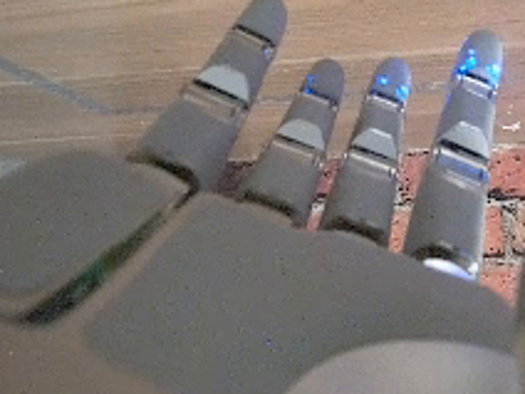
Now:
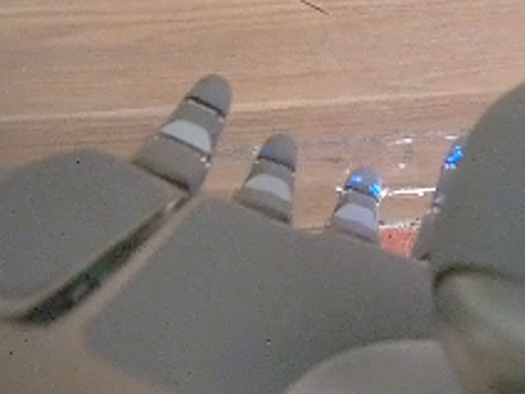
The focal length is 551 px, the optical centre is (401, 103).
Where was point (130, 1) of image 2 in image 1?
out of view
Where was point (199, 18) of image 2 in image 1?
out of view
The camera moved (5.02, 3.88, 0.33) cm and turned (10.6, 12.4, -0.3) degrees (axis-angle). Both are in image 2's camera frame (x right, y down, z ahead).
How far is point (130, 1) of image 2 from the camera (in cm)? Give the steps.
In image 1: out of view, so can't triangulate
Depth by eye ≈ 29.7 cm
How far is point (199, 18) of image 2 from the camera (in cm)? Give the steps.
In image 1: out of view, so can't triangulate
Depth by eye ≈ 31.7 cm
